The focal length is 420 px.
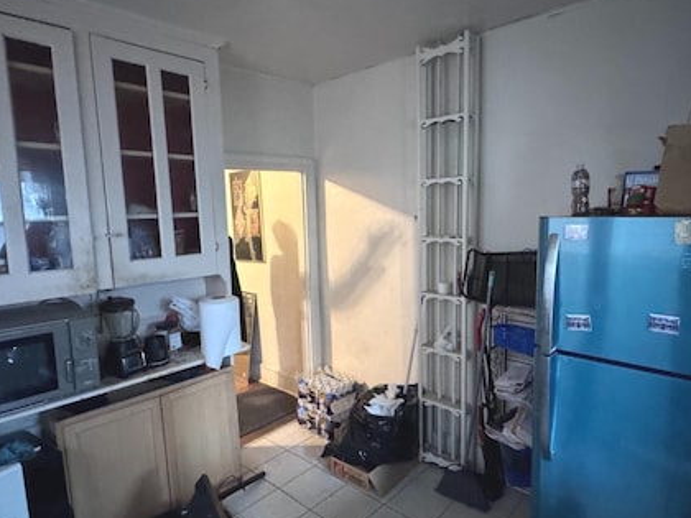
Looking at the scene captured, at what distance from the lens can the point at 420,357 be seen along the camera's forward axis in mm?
2619

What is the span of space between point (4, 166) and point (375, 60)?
2.04 meters

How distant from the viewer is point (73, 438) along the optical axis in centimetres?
195

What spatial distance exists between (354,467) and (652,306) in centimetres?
192

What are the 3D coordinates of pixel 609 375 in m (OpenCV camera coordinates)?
(0.87, 0.38, 1.28)

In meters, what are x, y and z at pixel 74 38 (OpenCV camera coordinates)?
(-1.18, -0.97, 1.96)

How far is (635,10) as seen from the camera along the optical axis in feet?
5.80

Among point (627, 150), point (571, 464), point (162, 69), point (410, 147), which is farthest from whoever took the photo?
point (410, 147)

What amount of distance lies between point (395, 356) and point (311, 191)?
4.70ft

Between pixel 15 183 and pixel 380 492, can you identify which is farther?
pixel 380 492

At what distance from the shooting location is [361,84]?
293cm

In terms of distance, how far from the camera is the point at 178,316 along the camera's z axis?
253 cm

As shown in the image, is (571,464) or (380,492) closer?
(571,464)

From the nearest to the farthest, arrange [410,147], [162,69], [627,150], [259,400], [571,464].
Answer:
[571,464], [627,150], [162,69], [410,147], [259,400]

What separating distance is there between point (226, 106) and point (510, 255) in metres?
2.06

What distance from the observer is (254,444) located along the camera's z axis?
300 cm

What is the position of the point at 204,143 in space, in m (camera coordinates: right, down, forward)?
(-0.76, -0.63, 2.36)

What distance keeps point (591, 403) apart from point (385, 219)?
1823mm

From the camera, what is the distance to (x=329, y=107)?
10.4 feet

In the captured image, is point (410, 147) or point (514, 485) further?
point (410, 147)

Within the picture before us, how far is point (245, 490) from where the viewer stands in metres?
2.49

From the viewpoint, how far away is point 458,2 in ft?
6.38

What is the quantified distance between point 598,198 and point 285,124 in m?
2.16
